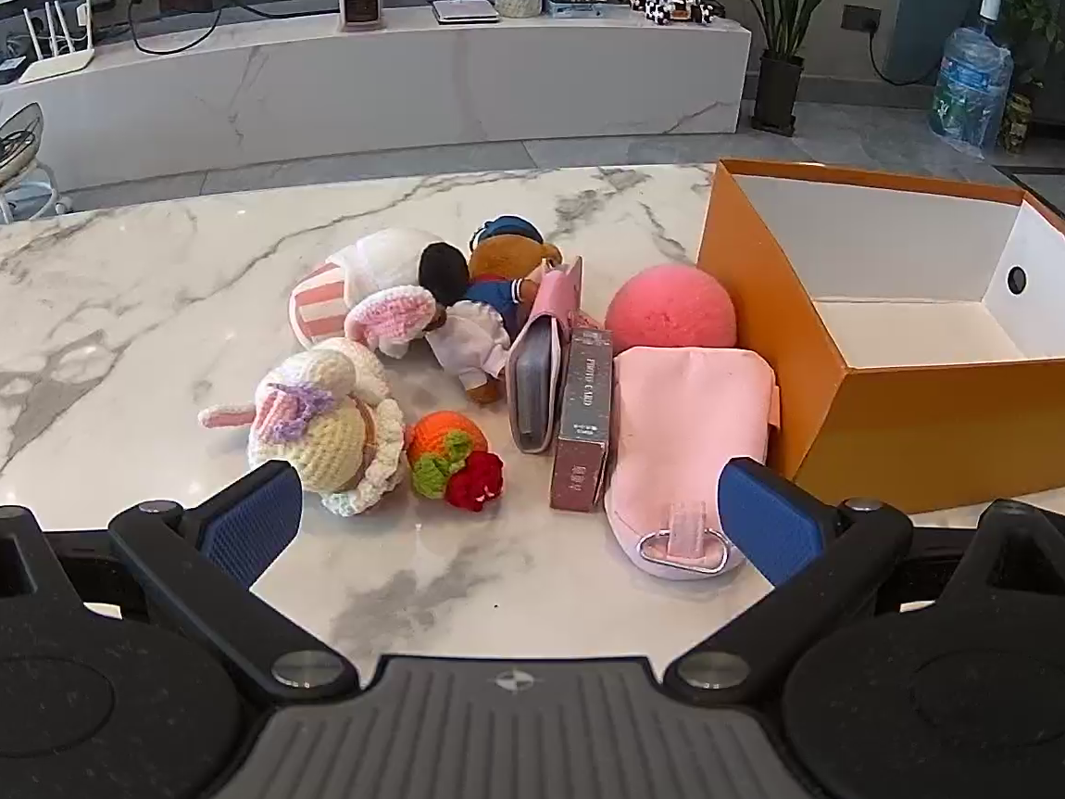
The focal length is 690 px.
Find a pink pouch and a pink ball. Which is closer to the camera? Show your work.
Pink pouch: at (683, 427), depth ≈ 33.7 cm
Pink ball: at (672, 306), depth ≈ 38.7 cm
Comparison: 33.7 < 38.7
Answer: pink pouch
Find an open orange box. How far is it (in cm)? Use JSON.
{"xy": [964, 427], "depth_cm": 29.9}
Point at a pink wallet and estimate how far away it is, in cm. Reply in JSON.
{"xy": [540, 369], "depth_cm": 35.1}
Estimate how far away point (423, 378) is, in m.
0.43
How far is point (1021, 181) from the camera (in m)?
1.78
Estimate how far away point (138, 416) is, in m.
0.39
